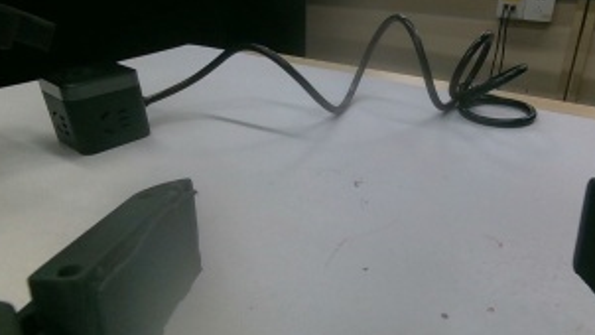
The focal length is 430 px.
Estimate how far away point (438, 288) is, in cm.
20.8
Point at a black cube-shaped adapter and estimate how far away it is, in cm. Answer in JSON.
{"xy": [91, 93], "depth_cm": 32.4}
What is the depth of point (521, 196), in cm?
28.0
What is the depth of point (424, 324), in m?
0.189
